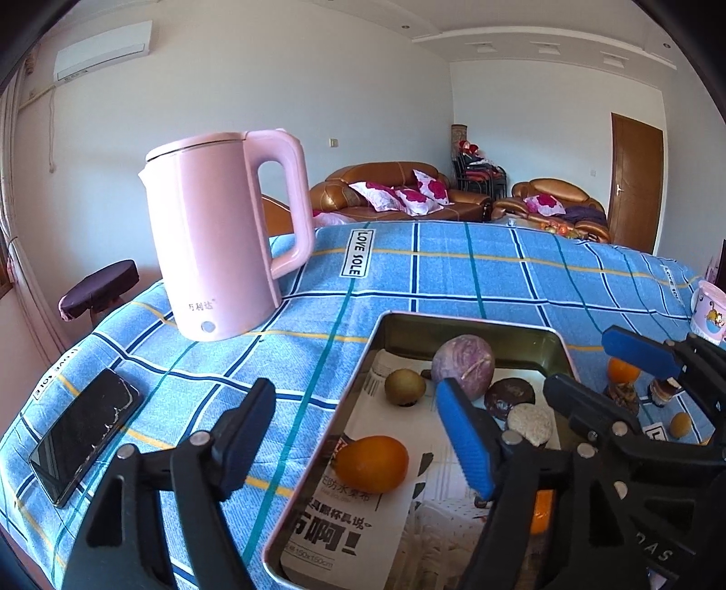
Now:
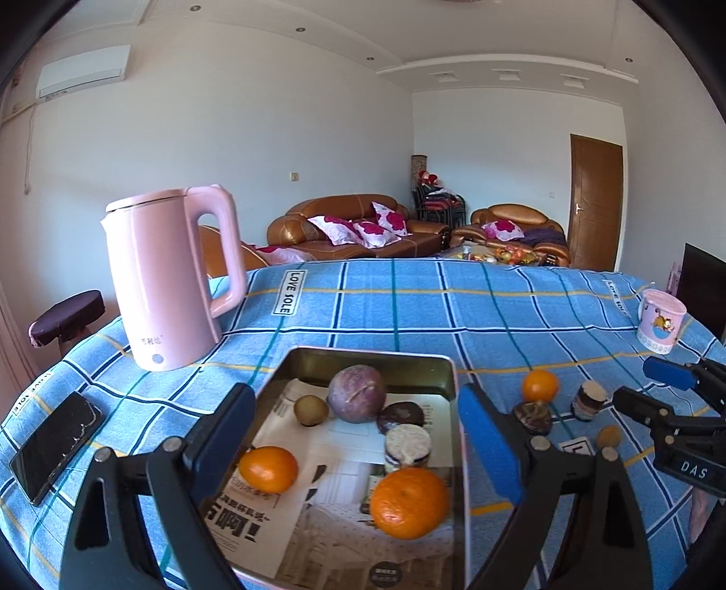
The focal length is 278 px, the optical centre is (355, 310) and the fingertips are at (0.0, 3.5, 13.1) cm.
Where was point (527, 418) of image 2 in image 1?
[621, 399]
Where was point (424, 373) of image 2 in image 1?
[526, 346]
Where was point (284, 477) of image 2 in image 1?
[391, 472]
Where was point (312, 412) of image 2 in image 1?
[408, 389]
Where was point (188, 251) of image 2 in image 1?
[248, 202]
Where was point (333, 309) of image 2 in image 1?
[410, 272]
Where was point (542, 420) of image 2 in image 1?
[632, 402]
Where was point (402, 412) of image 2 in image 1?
[514, 390]
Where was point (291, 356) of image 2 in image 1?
[384, 322]
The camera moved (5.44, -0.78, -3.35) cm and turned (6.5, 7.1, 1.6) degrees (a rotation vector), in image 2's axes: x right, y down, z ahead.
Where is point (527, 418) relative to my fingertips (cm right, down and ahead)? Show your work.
Match in image 1: (621, 399)
Lens distortion: too large to triangulate
Depth by eye ≈ 18.6 cm
Right of the camera ≈ 14.3 cm
Down from the camera ≈ 9.0 cm
Offset = (right, down, depth) − fingertips = (14.3, 9.0, 18.6) − (0.0, 3.5, 13.1) = (14.3, 5.5, 5.5) cm
Between the fingers? no
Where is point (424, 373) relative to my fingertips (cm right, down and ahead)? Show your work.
Match in image 1: (526, 346)
Lens distortion: too large to triangulate
Depth by eye ≈ 24.0 cm
Right of the camera ≈ 6.2 cm
Down from the camera ≈ 5.6 cm
Offset = (right, down, depth) − fingertips = (6.2, 5.6, 24.0) − (0.0, 3.5, 13.1) = (6.2, 2.1, 10.9) cm
Between the fingers? no
